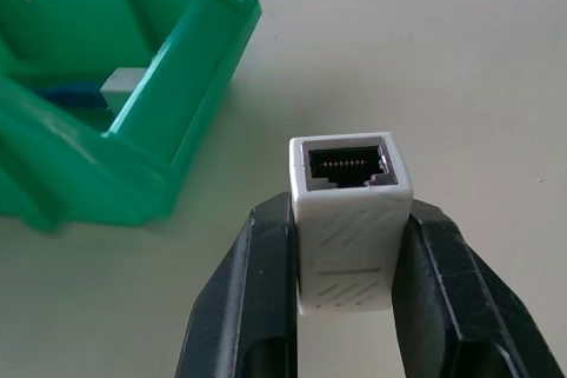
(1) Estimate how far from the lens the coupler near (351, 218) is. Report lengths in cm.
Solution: 8.0
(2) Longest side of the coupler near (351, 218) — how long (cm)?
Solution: 3.6
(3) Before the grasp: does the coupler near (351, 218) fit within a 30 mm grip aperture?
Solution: yes
